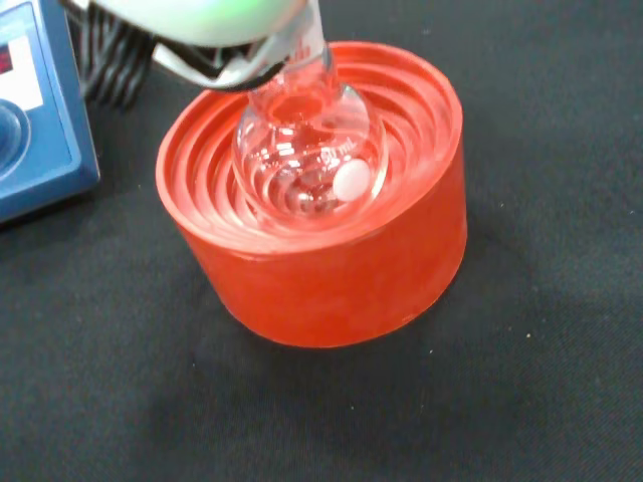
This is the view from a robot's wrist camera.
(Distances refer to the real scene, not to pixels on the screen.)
Query: Quick check: how far is the point at (515, 89) from the point at (259, 406)?
Result: about 6.5 in
Query: Which is the far one, the point at (12, 34) or the point at (259, 406)?
Result: the point at (12, 34)
Query: Could you figure out which of the point at (53, 413) and the point at (515, 89) is farther away?
Result: the point at (515, 89)
Query: What's the depth of the point at (599, 181) in this frame?
Result: about 8.4 in
Query: Can you tell how far the point at (622, 198) is from the camera?
Result: about 8.2 in
Query: Give the depth of the point at (54, 454) relative to the camera.
Result: about 7.4 in
